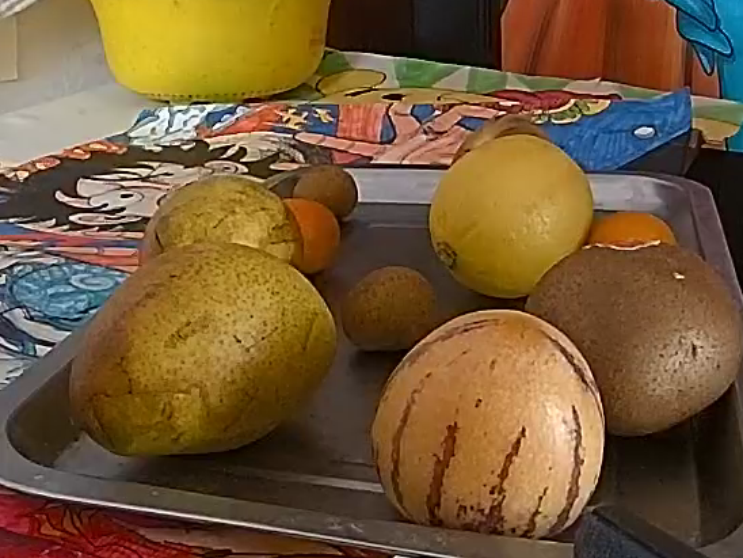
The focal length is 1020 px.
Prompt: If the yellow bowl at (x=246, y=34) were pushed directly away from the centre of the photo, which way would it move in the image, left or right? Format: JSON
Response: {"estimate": "left"}

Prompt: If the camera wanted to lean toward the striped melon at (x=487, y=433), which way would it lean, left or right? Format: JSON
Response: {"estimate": "right"}

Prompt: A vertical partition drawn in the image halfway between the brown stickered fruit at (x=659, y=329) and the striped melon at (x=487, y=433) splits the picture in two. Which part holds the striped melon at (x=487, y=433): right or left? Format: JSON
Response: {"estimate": "left"}

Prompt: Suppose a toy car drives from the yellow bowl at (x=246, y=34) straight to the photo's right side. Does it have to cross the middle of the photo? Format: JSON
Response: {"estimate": "yes"}

